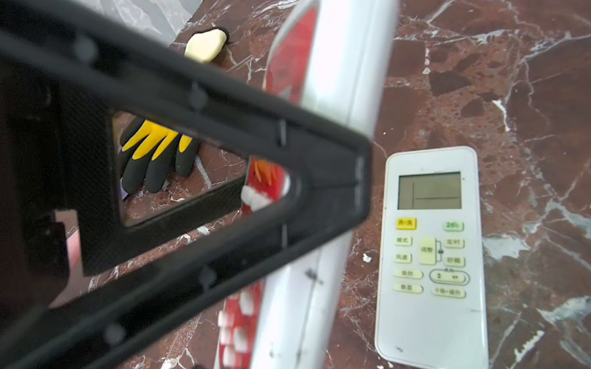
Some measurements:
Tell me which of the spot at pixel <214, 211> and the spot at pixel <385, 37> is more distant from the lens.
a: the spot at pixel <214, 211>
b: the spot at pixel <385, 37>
a

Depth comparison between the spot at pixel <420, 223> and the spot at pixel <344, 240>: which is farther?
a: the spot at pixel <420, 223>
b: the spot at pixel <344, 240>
a

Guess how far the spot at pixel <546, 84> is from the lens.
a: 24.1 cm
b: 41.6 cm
a

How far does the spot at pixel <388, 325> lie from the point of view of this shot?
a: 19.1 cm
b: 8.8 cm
a

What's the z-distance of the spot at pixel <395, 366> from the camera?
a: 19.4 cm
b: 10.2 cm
a

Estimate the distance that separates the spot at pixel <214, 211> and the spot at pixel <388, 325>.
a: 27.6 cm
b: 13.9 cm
b

